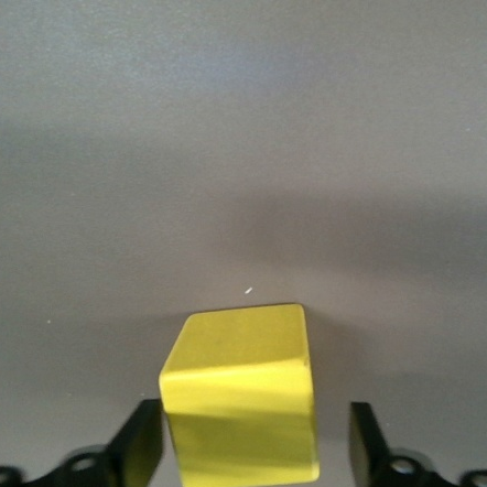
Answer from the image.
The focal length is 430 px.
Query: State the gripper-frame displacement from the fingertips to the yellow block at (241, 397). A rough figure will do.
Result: 0 cm left, then 2 cm up, then 2 cm back.
